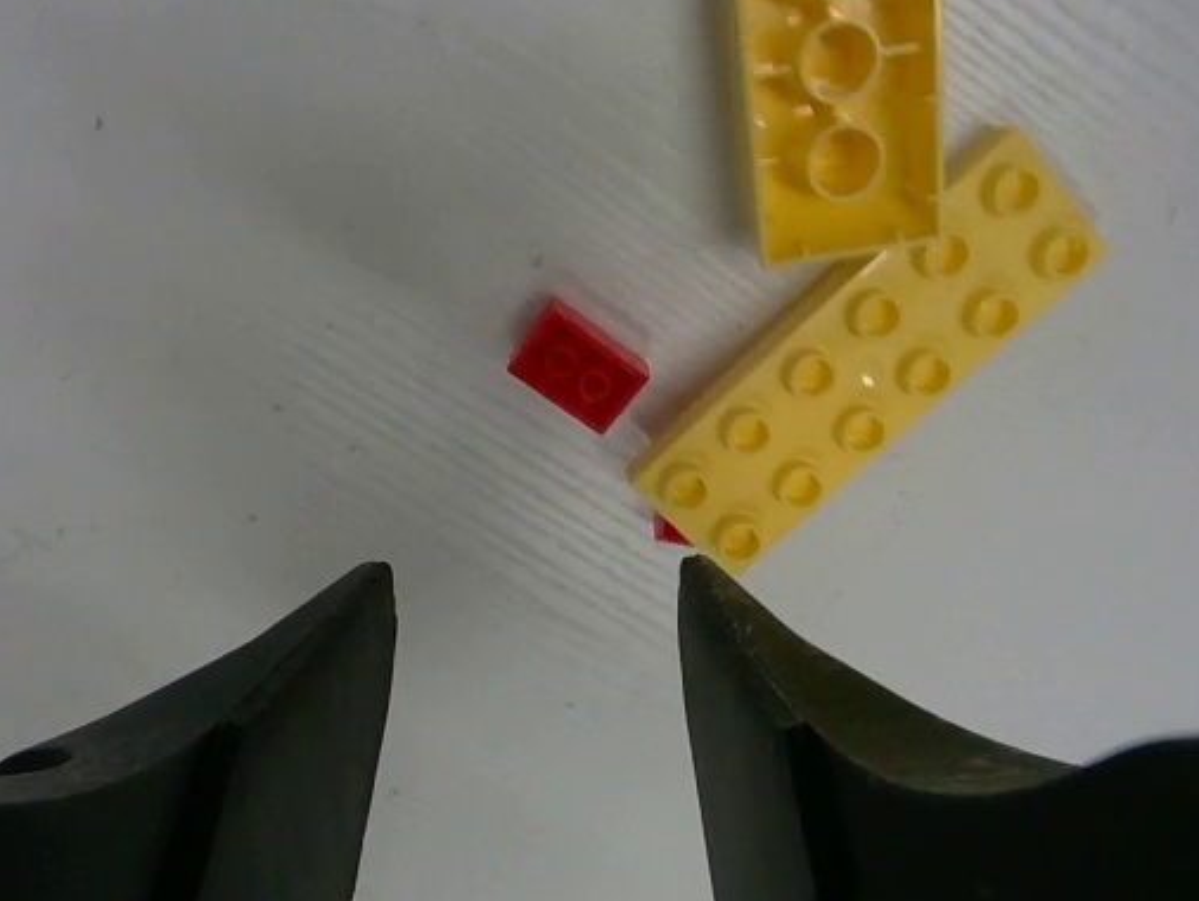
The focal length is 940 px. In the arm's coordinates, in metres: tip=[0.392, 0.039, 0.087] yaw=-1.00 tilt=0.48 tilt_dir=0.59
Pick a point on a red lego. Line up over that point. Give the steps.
Red lego: at (567, 356)
Spot straight below the gripper: (546, 443)
Error right in the image ≈ 0.005 m
Error up in the image ≈ 0.022 m
Image right, in the arm's axes = (cos(yaw), sin(yaw)) = (cos(-1.00), sin(-1.00)) = (0.540, -0.841)
Image up, in the arm's axes = (-sin(yaw), cos(yaw)) = (0.841, 0.540)
Move = error right × image right + error up × image up = 0.005 × (0.540, -0.841) + 0.022 × (0.841, 0.540) = (0.021, 0.008) m
Goal = tip + move = (0.392, 0.039) + (0.021, 0.008) = (0.413, 0.047) m
Distance to move = √(0.021² + 0.008²) = 0.022 m
Lined up before moving (within 0.02 m)? 0.022 ≥ 0.02, so no
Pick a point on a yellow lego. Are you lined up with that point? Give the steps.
Yellow lego: at (887, 333)
Spot straight below the gripper: (546, 443)
Error right in the image ≈ 0.064 m
Error up in the image ≈ 0.030 m
Image right, in the arm's axes = (cos(yaw), sin(yaw)) = (cos(-1.00), sin(-1.00)) = (0.540, -0.841)
Image up, in the arm's axes = (-sin(yaw), cos(yaw)) = (0.841, 0.540)
Move = error right × image right + error up × image up = 0.064 × (0.540, -0.841) + 0.030 × (0.841, 0.540) = (0.060, -0.038) m
Goal = tip + move = (0.392, 0.039) + (0.060, -0.038) = (0.452, 0.001) m
Distance to move = √(0.060² + (-0.038)²) = 0.071 m
Lined up (within 0.02 m)? 0.071 ≥ 0.02, so no
